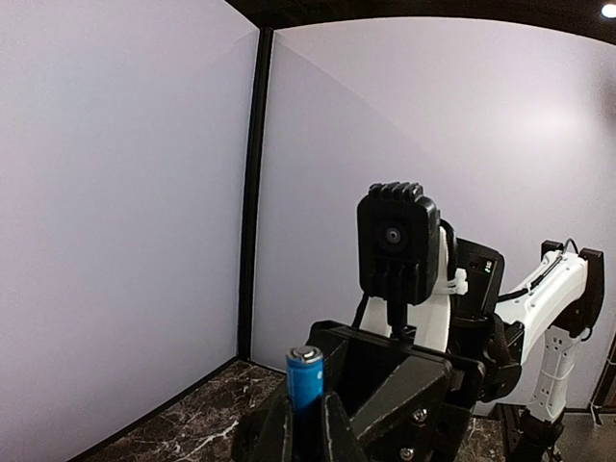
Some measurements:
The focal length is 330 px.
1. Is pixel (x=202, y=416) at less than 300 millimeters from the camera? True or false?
False
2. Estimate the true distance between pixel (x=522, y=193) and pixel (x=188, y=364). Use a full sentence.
The estimated distance from pixel (x=188, y=364) to pixel (x=522, y=193) is 871 millimeters.
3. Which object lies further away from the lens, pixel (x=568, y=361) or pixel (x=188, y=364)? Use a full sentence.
Between pixel (x=568, y=361) and pixel (x=188, y=364), the object deeper in the scene is pixel (x=188, y=364).
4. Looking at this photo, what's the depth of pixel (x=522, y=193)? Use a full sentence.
The estimated depth of pixel (x=522, y=193) from the camera is 616 millimeters.
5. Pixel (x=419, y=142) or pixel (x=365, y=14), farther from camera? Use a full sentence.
Of the two, pixel (x=419, y=142) and pixel (x=365, y=14), the farther is pixel (x=365, y=14).
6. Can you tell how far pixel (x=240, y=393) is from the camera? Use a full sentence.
In camera coordinates, pixel (x=240, y=393) has a depth of 712 millimeters.
